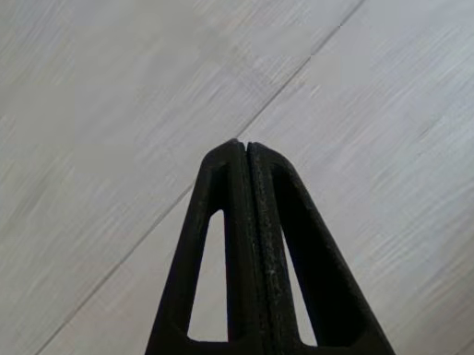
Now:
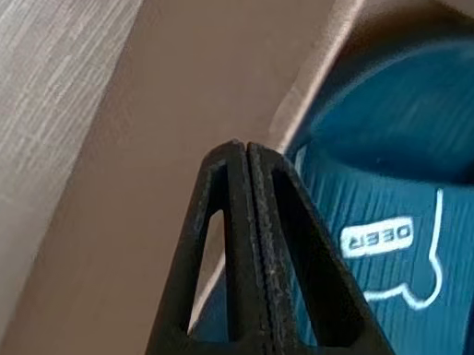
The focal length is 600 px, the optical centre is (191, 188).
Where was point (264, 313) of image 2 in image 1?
on the gripper
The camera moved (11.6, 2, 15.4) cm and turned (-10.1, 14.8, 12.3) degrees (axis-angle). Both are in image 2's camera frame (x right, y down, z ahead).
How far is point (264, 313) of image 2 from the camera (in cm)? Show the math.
Same point in image 1: it moves with the camera, so can't triangulate
Depth ~ 8.6 cm
